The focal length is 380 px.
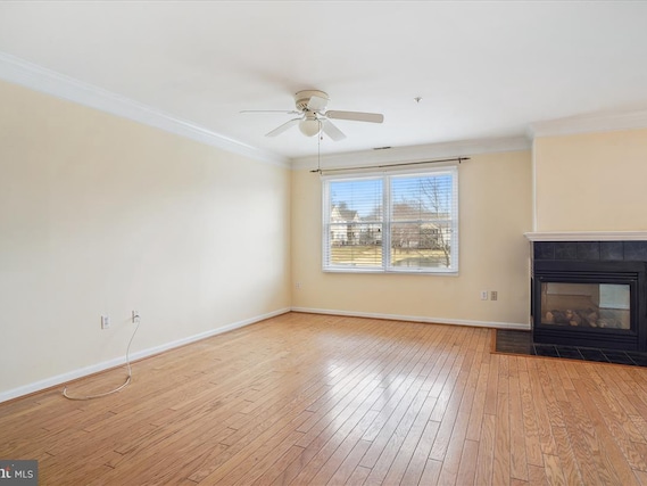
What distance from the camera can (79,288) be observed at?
3266 mm

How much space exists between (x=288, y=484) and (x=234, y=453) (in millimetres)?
424

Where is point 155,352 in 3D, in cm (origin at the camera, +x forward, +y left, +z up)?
(396, 176, -114)

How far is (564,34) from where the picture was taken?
8.17 feet

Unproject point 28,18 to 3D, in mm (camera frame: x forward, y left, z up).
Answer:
(2314, 1806, 1373)

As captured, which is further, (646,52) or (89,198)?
(89,198)

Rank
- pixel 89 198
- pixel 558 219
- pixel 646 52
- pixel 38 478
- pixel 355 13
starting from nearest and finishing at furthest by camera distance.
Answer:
pixel 38 478, pixel 355 13, pixel 646 52, pixel 89 198, pixel 558 219

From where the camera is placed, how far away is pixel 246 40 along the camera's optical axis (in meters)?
2.55

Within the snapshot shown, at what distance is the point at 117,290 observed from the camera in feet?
11.8

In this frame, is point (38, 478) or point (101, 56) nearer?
point (38, 478)

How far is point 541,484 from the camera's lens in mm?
1832

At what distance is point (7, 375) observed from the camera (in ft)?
9.23

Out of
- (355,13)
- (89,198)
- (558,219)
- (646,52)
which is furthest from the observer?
(558,219)

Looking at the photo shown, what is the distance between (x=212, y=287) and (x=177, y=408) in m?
2.14

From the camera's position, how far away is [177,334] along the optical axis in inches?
167

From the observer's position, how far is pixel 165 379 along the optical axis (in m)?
3.27

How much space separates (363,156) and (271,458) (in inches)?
181

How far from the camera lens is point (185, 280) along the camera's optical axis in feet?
14.2

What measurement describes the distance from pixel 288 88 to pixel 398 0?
1.39m

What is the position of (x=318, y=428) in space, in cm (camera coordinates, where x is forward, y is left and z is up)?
(239, 3, -117)

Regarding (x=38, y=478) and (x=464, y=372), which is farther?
(x=464, y=372)

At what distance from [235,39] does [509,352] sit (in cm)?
389

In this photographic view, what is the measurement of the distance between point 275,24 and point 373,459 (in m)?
2.62
